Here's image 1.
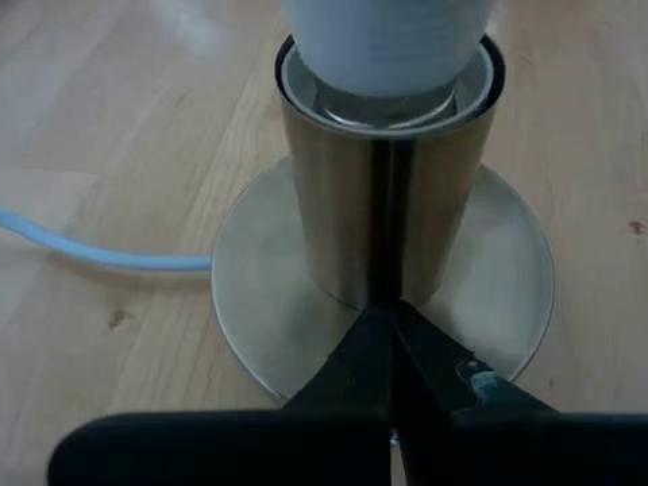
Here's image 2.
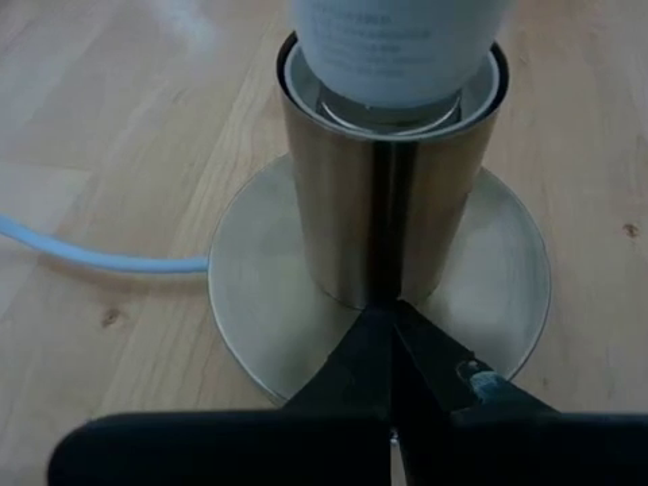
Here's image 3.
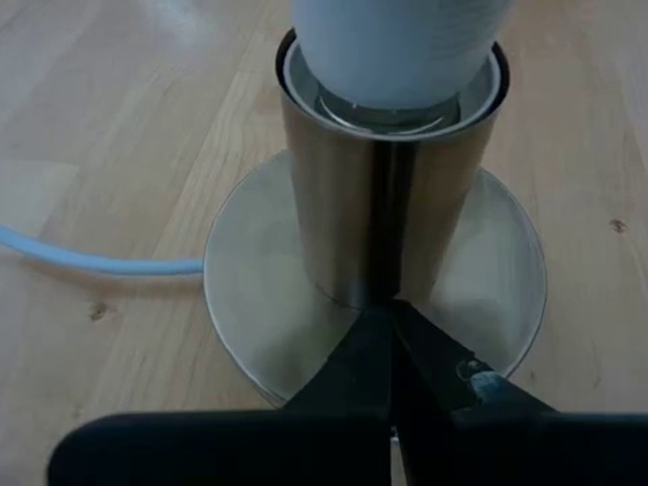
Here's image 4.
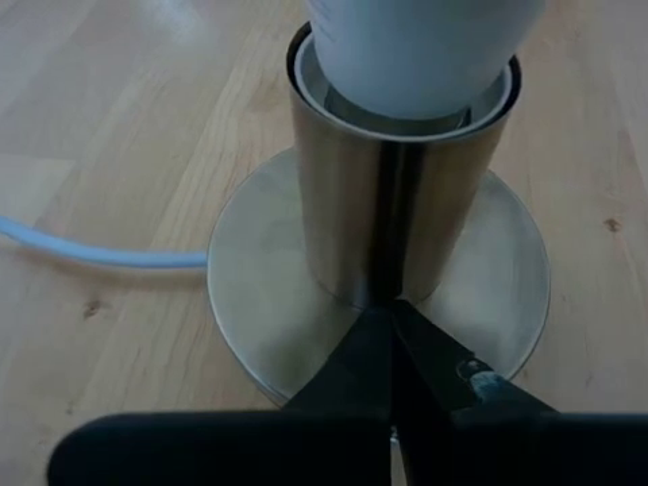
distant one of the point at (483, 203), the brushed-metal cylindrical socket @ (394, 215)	the point at (483, 203)
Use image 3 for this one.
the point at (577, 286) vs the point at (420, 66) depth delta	72 mm
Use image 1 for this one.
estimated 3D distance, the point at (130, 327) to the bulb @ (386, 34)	115 mm
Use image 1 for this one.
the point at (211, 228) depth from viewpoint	156 mm
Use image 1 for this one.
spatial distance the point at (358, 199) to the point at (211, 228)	83 mm
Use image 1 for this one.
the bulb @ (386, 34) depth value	63 mm
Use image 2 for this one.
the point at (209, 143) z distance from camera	178 mm
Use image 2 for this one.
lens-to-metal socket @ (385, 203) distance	86 mm
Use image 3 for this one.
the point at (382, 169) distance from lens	76 mm
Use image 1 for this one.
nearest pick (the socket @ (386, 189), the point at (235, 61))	the socket @ (386, 189)
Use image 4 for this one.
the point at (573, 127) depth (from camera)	176 mm
